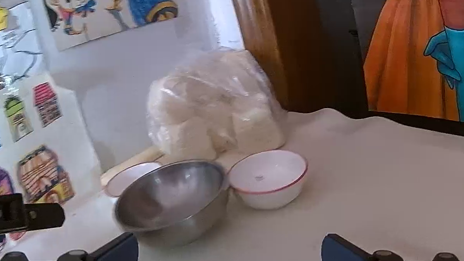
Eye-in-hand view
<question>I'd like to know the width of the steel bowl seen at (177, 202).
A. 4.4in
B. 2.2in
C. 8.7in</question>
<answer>A.</answer>
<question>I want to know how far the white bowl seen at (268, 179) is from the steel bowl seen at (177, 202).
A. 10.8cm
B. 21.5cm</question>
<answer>A.</answer>
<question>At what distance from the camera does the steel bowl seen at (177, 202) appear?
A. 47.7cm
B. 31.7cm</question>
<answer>B.</answer>
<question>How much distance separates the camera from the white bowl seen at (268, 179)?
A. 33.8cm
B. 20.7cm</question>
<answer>A.</answer>
